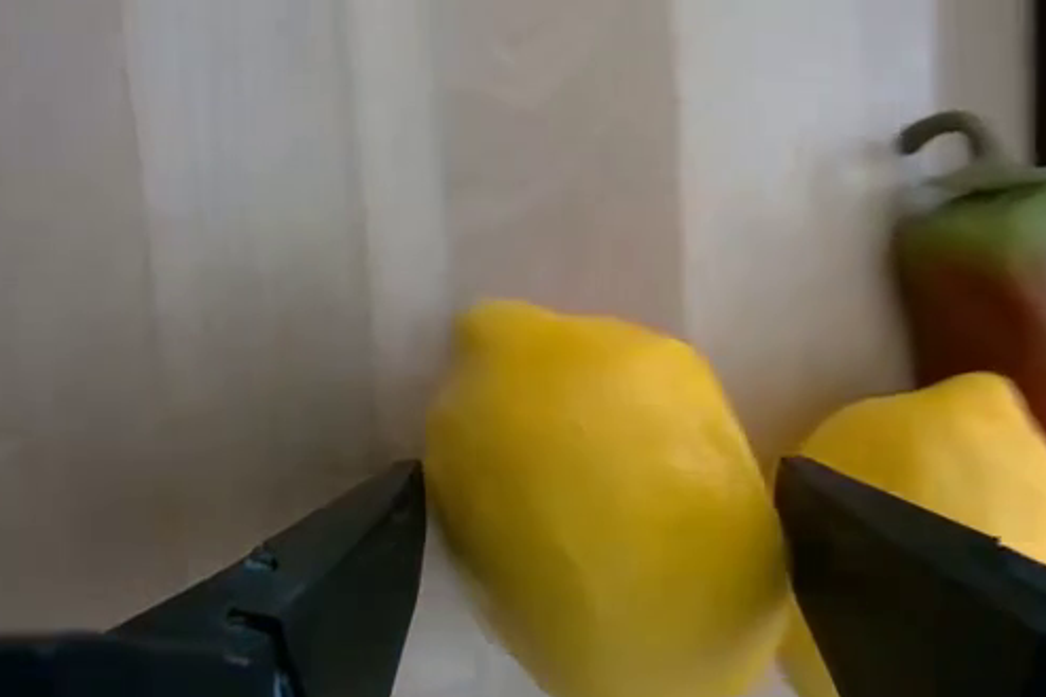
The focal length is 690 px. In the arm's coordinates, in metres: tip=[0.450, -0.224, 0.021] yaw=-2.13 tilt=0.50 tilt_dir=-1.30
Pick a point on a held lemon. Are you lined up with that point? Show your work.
Held lemon: pixel (602, 532)
Where the gripper would land: (592, 496)
Offset right in the image ≈ -0.009 m
Offset up in the image ≈ 0.000 m
Image right, in the arm's axes = (cos(yaw), sin(yaw)) = (cos(-2.13), sin(-2.13)) = (-0.531, -0.848)
Image up, in the arm's axes = (-sin(yaw), cos(yaw)) = (0.848, -0.531)
Move = offset right × image right + offset up × image up = -0.009 × (-0.531, -0.848) + 0.000 × (0.848, -0.531) = (0.005, 0.008) m
Goal = tip + move = (0.450, -0.224) + (0.005, 0.008) = (0.455, -0.216) m
Distance to move = √(0.005² + 0.008²) = 0.009 m
Lined up (within 0.02 m)? 0.009 < 0.02, so yes
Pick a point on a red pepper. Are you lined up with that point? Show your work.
Red pepper: pixel (1015, 299)
Where the gripper would land: (592, 496)
Offset right in the image ≈ 0.087 m
Offset up in the image ≈ 0.034 m
Image right, in the arm's axes = (cos(yaw), sin(yaw)) = (cos(-2.13), sin(-2.13)) = (-0.531, -0.848)
Image up, in the arm's axes = (-sin(yaw), cos(yaw)) = (0.848, -0.531)
Move = offset right × image right + offset up × image up = 0.087 × (-0.531, -0.848) + 0.034 × (0.848, -0.531) = (-0.017, -0.092) m
Goal = tip + move = (0.450, -0.224) + (-0.017, -0.092) = (0.433, -0.316) m
Distance to move = √((-0.017)² + (-0.092)²) = 0.094 m
Lined up (within 0.02 m)? 0.094 ≥ 0.02, so no
